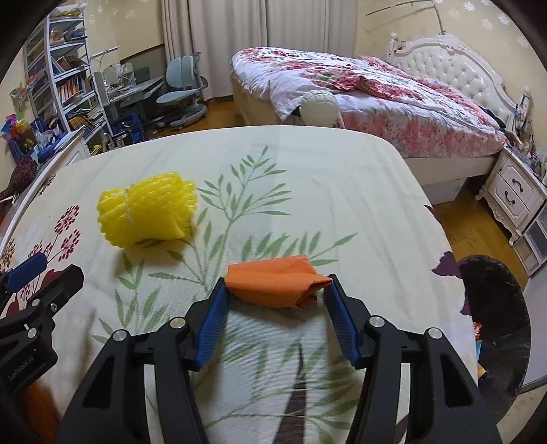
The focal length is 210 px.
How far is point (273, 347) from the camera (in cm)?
10.2
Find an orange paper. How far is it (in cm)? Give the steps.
Pixel: (282, 282)
Edges: (230, 291), (329, 277)
Size in the image = √((329 − 230)² + (291 − 277)²) = 100 px
Physical size ≈ 5.3 cm
Distance = focal length × physical size / size in the image = 210 × 5.3 / 100 = 11.1 cm
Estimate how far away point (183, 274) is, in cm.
13.0
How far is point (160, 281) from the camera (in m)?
0.126
